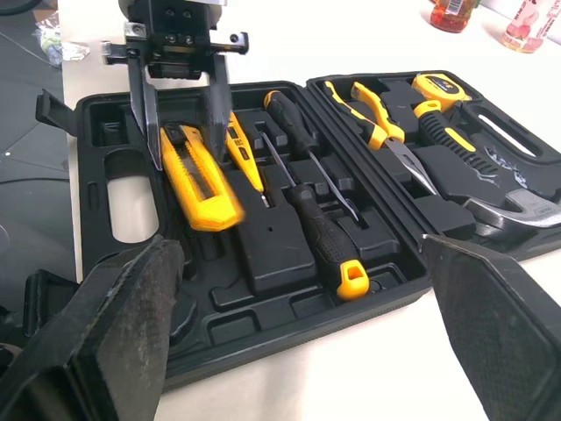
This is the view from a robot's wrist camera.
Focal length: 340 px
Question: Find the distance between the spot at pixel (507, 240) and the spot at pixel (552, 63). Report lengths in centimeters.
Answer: 47.1 cm

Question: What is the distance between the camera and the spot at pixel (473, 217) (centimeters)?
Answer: 24.3 cm

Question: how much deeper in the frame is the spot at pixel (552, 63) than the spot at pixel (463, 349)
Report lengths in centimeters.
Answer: 45.5 cm

